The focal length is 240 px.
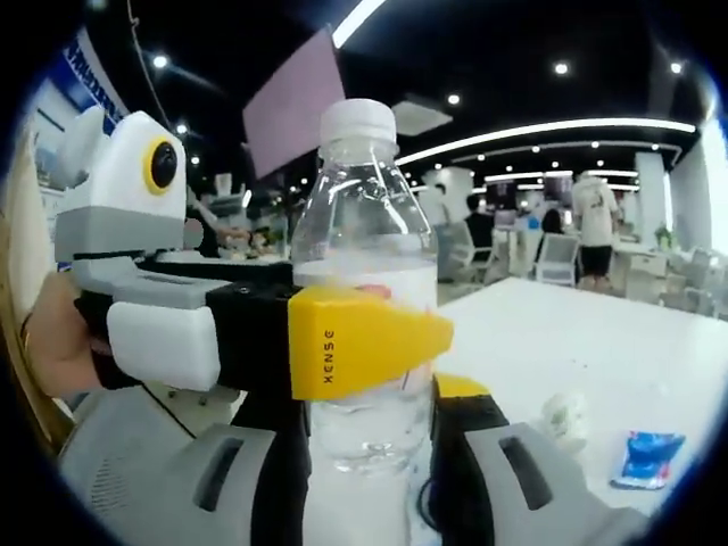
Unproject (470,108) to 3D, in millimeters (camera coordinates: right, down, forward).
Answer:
(1508, -2386, 2795)

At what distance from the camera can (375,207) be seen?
0.244 feet

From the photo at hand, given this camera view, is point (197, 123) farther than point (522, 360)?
Yes

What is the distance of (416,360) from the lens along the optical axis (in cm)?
6.5

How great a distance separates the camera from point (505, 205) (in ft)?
9.684

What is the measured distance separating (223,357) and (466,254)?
9.635 ft

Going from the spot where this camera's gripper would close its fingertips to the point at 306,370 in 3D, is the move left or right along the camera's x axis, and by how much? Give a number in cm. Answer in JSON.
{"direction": "left", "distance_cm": 2.5}

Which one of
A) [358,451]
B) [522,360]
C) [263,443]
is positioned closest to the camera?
[263,443]

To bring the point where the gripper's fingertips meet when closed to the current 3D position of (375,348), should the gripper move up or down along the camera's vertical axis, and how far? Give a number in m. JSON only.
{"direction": "up", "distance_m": 0.036}

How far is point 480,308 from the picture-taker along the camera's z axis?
0.718m

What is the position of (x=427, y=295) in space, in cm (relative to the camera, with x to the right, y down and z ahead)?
(1.9, 0.9, 7.8)

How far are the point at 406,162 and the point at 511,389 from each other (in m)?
5.384

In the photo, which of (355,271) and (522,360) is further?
(522,360)

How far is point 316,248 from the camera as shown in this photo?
7.5cm

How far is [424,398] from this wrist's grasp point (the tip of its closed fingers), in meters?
0.041

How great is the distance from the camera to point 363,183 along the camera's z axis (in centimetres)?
7.7

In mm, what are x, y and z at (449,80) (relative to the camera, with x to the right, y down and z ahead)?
(999, -2333, 2193)

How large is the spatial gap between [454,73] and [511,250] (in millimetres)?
2646

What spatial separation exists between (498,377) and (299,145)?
0.758 metres

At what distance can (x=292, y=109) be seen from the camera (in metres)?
0.579

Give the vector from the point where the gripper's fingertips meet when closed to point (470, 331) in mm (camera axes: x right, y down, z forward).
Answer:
(254, 110, 452)

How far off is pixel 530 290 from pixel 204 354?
1045 mm

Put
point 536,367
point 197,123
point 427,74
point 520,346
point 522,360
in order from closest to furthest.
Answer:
point 536,367 < point 522,360 < point 520,346 < point 427,74 < point 197,123

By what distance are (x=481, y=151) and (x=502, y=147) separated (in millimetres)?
495

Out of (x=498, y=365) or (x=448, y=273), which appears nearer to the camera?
(x=498, y=365)

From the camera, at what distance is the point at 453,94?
2429mm

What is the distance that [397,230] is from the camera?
2.89 inches
